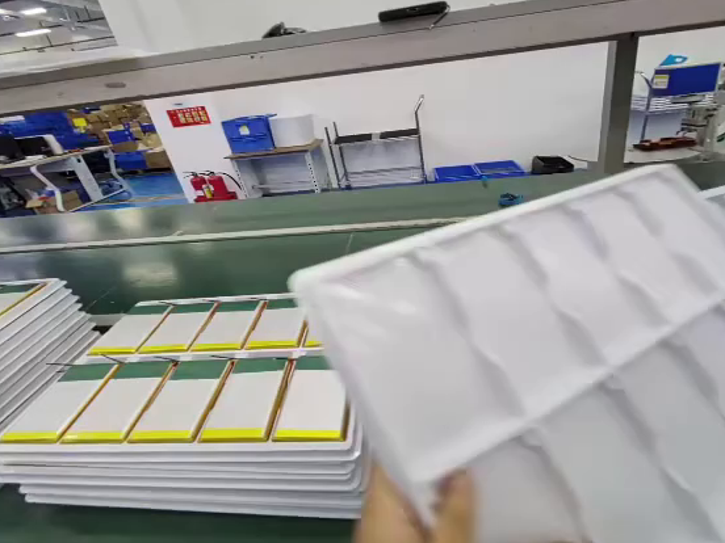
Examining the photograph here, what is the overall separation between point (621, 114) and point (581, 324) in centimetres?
89.8

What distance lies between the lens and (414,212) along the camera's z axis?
173.8 cm

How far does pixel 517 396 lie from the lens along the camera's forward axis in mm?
238

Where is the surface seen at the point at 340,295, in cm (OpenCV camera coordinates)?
(-1.1, 1.5, 21.2)

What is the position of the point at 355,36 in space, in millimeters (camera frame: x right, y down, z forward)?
(-9, -380, 450)

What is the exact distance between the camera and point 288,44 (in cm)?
45.9

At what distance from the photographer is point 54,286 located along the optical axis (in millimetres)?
687

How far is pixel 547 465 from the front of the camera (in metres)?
0.240

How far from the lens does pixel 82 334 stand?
0.734 meters

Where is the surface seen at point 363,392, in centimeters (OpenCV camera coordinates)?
(0.0, 7.6, 21.4)

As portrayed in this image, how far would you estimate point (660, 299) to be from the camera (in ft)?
0.995

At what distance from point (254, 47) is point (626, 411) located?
59.3 centimetres

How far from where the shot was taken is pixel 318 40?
0.455 meters

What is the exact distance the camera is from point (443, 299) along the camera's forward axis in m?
0.236
